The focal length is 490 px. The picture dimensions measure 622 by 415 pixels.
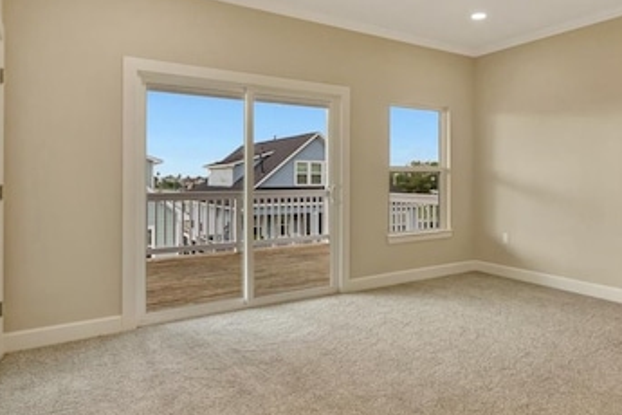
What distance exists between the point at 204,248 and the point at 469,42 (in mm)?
3584

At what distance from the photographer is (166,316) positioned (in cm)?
416

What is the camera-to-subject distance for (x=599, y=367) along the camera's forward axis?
2.83m

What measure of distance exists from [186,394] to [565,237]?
371cm

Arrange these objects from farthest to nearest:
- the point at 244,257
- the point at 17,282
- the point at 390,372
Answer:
the point at 244,257 > the point at 17,282 > the point at 390,372

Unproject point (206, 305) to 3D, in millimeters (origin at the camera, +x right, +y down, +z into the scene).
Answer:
(-825, 802, 4366)

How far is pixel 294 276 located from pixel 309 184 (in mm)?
1040

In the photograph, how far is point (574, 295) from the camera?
4.48 meters

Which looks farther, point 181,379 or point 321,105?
point 321,105

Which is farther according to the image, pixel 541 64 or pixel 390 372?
pixel 541 64

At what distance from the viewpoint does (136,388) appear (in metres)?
2.97

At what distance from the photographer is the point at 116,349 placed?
11.8 ft

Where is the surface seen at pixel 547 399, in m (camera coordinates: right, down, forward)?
(1.25, 1.01, 2.49)

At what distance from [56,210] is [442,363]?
279 cm

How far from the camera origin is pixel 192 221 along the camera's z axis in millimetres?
5057

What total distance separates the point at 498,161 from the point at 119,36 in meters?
3.92

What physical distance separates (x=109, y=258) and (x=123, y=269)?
13 cm

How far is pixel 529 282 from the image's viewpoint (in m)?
5.03

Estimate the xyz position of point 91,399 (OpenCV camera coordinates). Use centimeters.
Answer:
(-111, 99, 287)

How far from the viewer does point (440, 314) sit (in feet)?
13.3

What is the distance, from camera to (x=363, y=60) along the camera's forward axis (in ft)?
16.1

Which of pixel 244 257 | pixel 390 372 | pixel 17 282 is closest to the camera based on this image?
pixel 390 372

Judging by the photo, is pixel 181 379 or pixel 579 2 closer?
pixel 181 379
